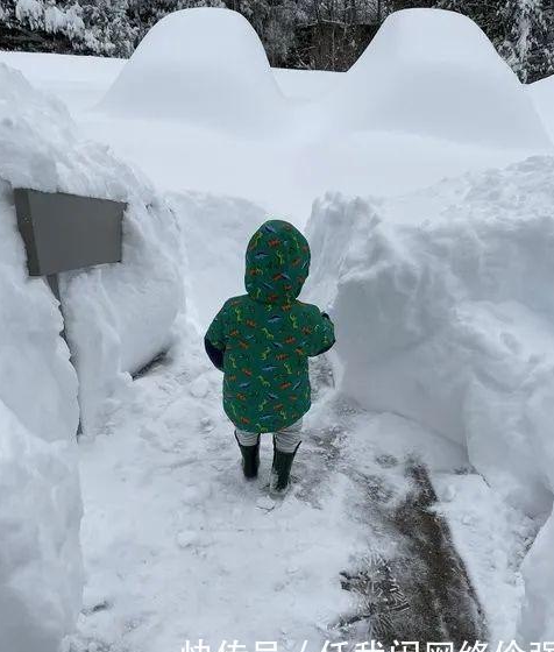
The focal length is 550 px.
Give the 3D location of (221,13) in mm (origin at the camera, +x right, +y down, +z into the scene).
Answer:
(-942, -5323, 9456)

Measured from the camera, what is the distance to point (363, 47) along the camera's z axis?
16.9m

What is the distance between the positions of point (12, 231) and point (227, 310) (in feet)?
2.98

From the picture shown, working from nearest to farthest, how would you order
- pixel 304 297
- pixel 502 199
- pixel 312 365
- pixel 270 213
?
pixel 502 199 < pixel 312 365 < pixel 304 297 < pixel 270 213

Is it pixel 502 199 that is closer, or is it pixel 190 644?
pixel 190 644

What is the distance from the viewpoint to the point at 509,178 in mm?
3342

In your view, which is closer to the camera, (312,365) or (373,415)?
(373,415)

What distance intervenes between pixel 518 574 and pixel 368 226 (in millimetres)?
2108

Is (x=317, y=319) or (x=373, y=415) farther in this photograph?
(x=373, y=415)

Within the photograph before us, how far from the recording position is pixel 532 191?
3166 mm

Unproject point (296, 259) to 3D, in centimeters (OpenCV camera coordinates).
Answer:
(8, -27, 221)

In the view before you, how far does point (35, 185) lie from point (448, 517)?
228cm

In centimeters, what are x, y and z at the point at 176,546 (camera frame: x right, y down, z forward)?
(-42, 91, 229)

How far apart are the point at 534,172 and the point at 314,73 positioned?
10.0 meters

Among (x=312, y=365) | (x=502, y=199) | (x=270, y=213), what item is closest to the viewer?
(x=502, y=199)

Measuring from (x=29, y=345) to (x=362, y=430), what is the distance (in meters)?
1.82

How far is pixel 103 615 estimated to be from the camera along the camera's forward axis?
198cm

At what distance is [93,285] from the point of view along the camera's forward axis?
3030 mm

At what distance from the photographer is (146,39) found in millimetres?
9443

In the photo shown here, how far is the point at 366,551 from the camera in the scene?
2314mm

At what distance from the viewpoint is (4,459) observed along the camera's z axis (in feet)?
5.03

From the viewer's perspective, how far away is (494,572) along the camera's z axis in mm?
2218

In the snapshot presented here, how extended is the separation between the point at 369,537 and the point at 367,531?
0.03m
